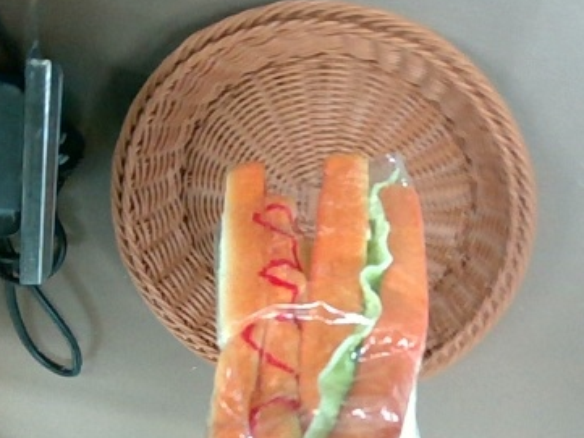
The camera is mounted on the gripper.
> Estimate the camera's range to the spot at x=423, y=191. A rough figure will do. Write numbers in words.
Forty-six centimetres.
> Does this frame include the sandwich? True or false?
True.
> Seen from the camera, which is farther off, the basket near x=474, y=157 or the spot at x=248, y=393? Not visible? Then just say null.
The basket near x=474, y=157.
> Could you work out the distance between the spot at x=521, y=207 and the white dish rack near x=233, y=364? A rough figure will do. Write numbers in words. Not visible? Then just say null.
null
